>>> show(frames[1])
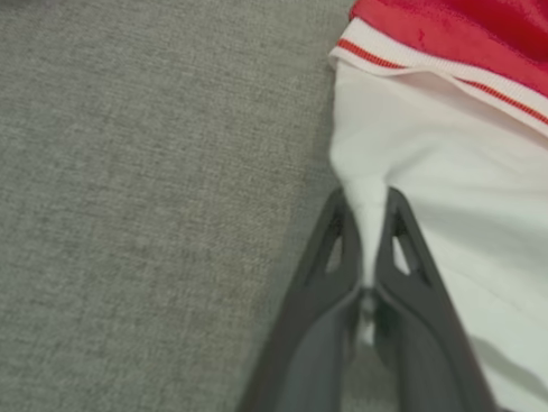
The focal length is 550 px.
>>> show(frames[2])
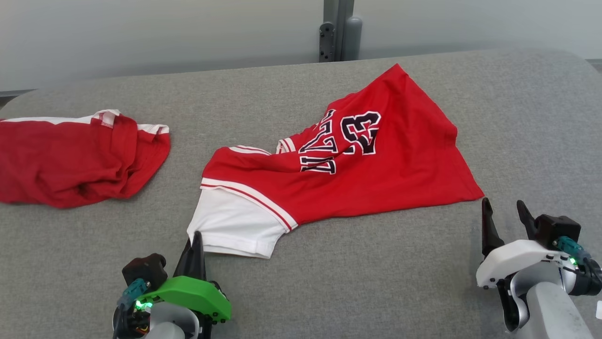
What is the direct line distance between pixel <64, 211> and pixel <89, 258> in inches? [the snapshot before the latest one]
0.6

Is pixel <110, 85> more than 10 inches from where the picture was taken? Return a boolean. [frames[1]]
False

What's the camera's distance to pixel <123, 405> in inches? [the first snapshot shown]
4.7

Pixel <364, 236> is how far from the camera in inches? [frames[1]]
3.5

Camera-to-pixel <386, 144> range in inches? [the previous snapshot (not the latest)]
6.2

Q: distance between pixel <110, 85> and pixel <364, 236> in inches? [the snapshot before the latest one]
4.1

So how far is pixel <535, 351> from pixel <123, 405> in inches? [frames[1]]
3.9

